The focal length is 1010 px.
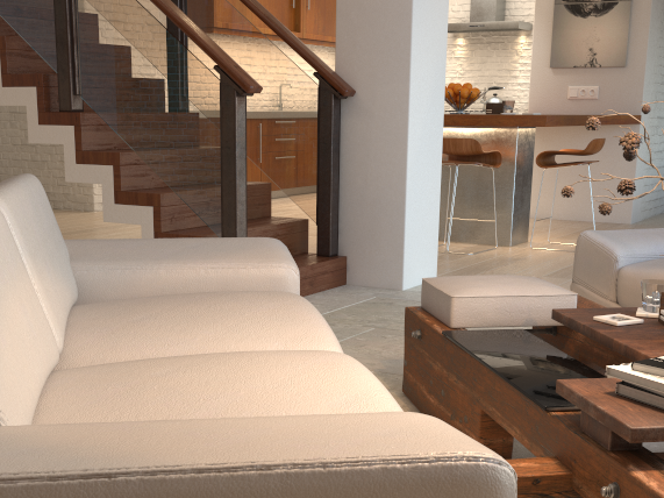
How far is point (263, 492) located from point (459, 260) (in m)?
5.61

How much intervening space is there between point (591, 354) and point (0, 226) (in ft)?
5.88

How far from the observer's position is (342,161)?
564 cm

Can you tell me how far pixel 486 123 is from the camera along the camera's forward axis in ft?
23.0

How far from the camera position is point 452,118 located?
7.11 m

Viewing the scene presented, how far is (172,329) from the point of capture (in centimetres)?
247

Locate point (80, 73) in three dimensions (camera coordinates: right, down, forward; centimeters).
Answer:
(-127, -87, 524)

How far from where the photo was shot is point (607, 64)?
9021 millimetres

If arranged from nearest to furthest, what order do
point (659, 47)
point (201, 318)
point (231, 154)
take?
point (201, 318) → point (231, 154) → point (659, 47)

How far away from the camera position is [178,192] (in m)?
5.02

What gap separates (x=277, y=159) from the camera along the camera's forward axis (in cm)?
578

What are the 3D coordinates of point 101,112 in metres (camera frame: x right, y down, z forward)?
(-1.16, -0.68, 5.20)

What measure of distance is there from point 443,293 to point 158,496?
2.07 metres

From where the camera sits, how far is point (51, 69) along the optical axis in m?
5.70

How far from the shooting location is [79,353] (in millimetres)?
2353

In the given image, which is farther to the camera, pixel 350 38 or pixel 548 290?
pixel 350 38

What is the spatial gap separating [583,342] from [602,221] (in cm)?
630

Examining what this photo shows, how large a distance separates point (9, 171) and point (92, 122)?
5162mm

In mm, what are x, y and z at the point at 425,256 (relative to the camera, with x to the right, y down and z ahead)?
(519, 49, 5746)

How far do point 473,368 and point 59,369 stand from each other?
3.60 feet

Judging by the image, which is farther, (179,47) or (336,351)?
(179,47)

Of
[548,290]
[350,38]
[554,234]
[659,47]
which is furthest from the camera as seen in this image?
[659,47]

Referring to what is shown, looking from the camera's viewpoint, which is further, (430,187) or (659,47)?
(659,47)
